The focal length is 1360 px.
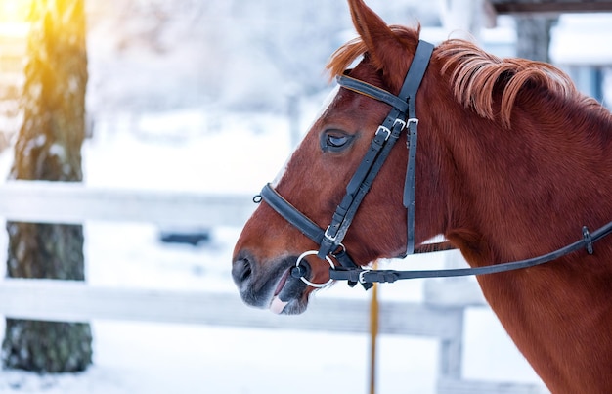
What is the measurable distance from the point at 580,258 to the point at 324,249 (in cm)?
75

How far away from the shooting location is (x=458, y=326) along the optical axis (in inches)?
287

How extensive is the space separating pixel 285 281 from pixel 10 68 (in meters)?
21.6

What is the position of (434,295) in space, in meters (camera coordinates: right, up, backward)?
(0.68, -0.52, -7.22)

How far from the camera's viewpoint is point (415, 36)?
4141mm

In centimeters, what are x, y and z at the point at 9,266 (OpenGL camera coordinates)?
(-220, -51, -1005)

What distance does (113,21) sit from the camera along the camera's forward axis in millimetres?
25562

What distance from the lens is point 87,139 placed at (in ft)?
95.6

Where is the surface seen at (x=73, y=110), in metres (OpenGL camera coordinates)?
(-1.76, 0.65, -10.32)

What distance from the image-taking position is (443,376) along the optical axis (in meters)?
7.39

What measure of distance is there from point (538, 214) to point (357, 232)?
0.54 metres

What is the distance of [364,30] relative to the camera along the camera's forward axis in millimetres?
3924

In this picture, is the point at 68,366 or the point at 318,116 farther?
the point at 68,366

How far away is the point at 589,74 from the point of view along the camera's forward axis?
2730 centimetres

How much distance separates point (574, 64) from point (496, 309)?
1703 cm

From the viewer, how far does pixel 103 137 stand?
100.0 feet

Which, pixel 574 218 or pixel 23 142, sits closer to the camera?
pixel 574 218

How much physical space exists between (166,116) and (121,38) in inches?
179

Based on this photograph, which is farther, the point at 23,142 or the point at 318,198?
the point at 23,142

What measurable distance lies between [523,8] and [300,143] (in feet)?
15.2

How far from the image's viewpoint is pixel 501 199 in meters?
3.94
